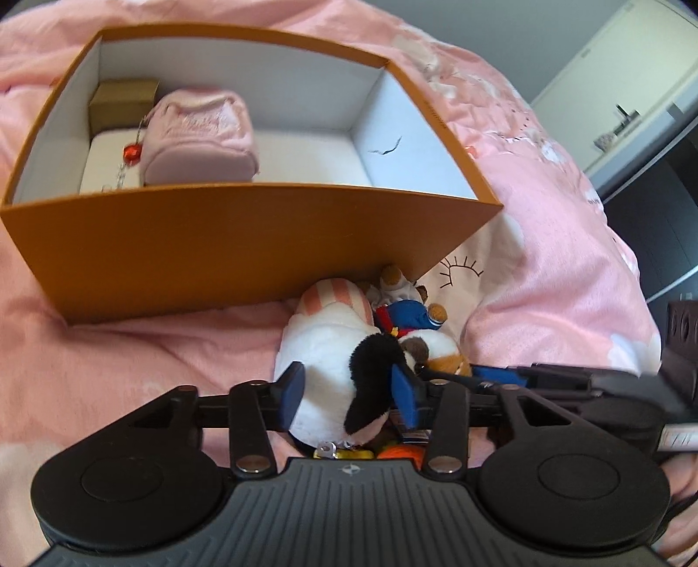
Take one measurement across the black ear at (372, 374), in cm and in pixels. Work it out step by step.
Physical size ≈ 5.1 cm
Edges: (355, 432), (385, 334)
Size in pixels = √((385 - 355)² + (432 - 334)²) = 102 px
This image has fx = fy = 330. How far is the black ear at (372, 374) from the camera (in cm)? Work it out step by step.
Distance = focal length × physical size / size in pixels = 330 × 5.1 / 102 = 16.5 cm
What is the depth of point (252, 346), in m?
0.209
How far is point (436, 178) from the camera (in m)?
0.271
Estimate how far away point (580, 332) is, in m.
0.288
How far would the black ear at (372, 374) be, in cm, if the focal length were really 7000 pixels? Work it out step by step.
Distance = focal length × physical size / size in pixels = 7000 × 5.1 / 102 = 350.0 cm
